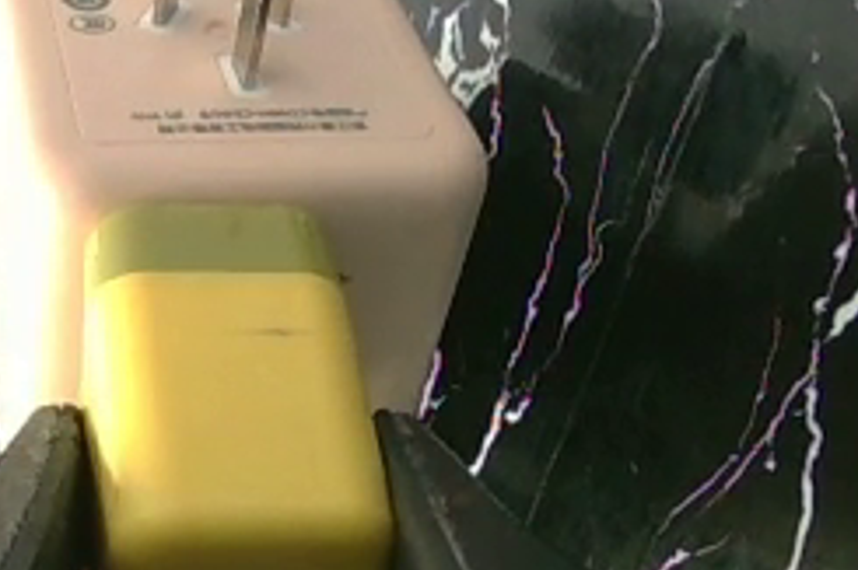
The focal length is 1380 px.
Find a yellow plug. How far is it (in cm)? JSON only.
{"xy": [225, 414], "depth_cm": 12.5}
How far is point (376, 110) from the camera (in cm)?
15.9
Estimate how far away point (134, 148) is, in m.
0.151
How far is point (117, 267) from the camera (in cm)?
14.0
